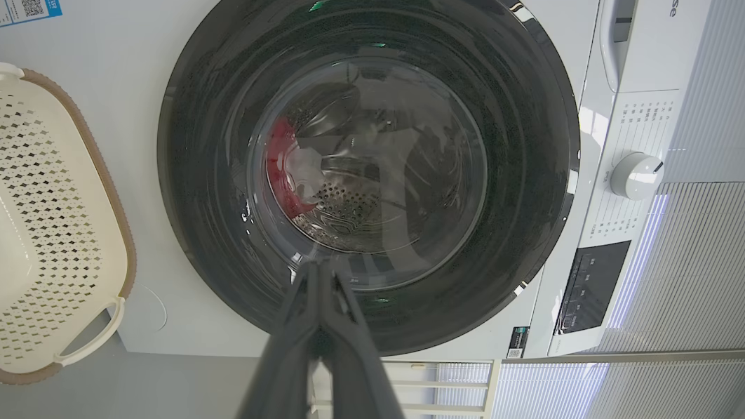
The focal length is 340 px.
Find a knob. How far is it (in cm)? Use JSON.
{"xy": [635, 174], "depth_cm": 34.6}
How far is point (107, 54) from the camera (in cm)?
36.0
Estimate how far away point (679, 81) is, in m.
0.311
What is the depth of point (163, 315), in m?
0.529
